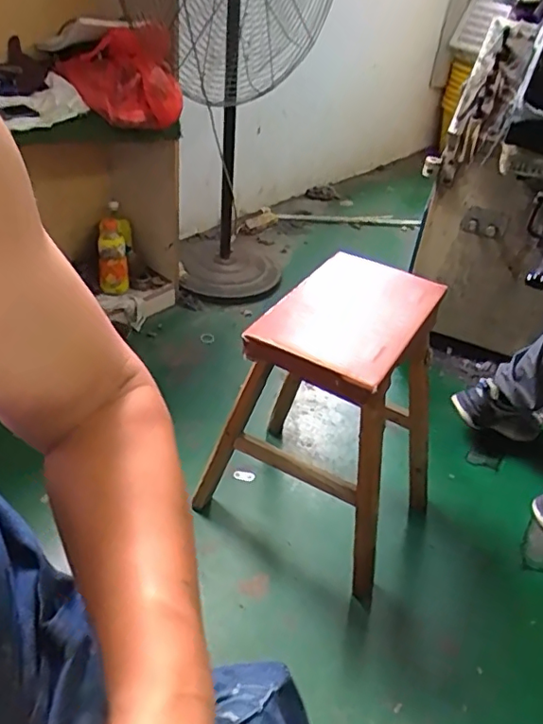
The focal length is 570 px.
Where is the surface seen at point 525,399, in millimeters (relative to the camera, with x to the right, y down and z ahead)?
(596, 88, 1327)

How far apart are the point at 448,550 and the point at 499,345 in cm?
77.1

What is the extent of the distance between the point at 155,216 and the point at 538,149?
1086 mm

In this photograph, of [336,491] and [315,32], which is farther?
[315,32]

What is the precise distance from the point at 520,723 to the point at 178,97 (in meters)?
1.482

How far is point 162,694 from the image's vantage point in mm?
249

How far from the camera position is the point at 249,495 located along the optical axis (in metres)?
1.299

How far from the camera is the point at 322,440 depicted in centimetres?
145.0

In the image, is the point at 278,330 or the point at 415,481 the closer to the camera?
the point at 278,330

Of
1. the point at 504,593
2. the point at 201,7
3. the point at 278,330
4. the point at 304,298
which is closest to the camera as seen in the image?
the point at 278,330

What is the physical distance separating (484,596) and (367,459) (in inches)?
17.12

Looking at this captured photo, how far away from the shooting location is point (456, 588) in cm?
115.6

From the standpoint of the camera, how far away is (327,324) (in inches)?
37.90

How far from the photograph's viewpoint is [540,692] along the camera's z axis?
979 mm

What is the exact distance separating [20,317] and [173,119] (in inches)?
52.27

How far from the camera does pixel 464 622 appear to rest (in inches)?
42.89

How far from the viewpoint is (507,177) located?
139.2 centimetres

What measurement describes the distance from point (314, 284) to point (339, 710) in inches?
28.36

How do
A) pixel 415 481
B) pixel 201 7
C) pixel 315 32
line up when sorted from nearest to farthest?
1. pixel 415 481
2. pixel 201 7
3. pixel 315 32

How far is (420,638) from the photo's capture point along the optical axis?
1.055 m

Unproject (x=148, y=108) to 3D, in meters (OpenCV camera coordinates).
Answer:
(-0.304, -0.624, 1.390)

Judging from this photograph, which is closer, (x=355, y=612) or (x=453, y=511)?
(x=355, y=612)

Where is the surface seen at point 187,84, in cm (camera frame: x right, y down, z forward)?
(-24.4, -80.9, 164.7)
